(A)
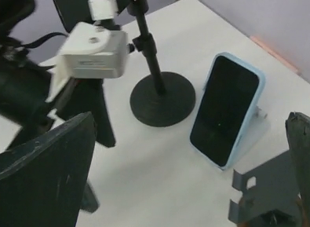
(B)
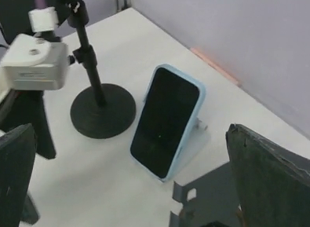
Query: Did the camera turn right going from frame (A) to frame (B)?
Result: yes
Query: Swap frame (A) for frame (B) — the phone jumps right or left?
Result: left
